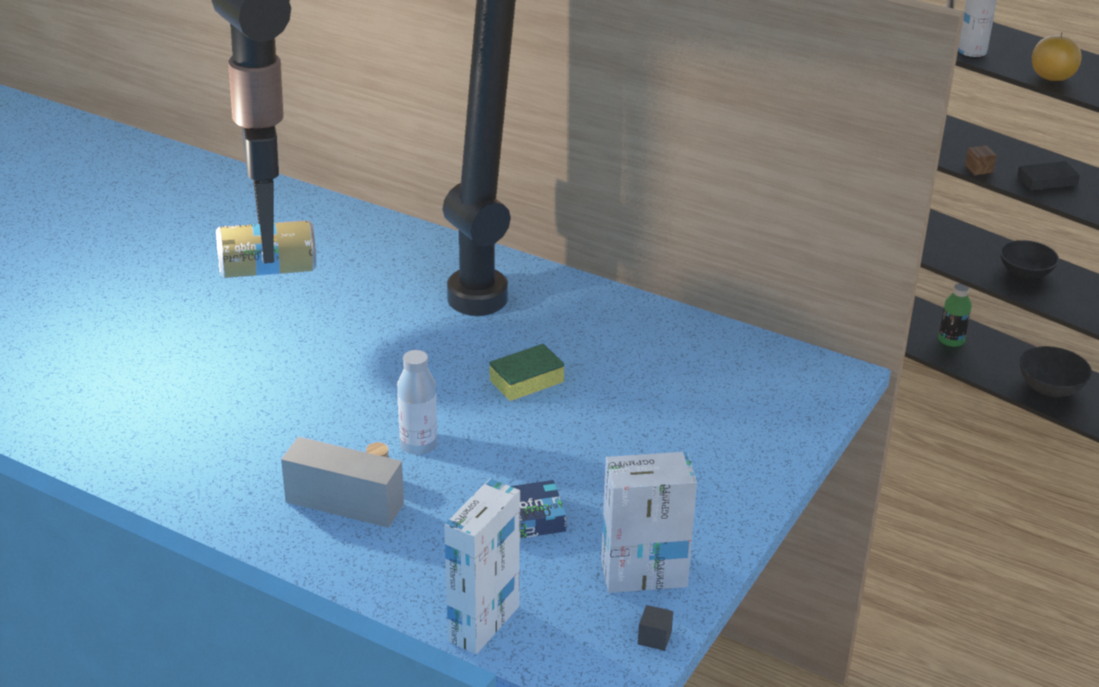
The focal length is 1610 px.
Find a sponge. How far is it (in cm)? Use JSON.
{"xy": [526, 372], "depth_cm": 215.4}
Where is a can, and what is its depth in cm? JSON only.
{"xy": [249, 250], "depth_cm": 204.5}
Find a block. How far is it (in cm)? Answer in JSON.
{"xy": [343, 482], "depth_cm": 192.8}
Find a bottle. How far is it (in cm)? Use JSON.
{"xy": [416, 405], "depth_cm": 201.5}
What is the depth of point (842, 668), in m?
2.564
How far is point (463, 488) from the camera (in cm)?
200.8
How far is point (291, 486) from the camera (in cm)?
196.2
